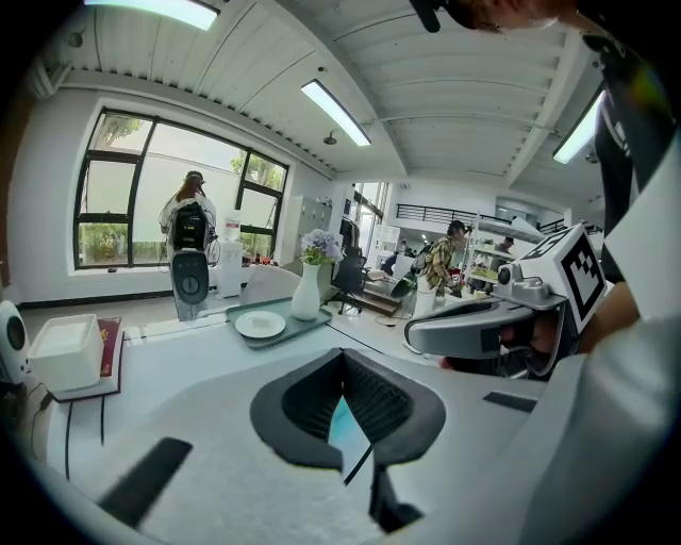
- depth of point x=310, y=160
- 10.1ft.
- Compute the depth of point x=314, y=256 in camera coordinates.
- 1.7ft.
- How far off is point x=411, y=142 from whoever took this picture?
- 6.7ft.
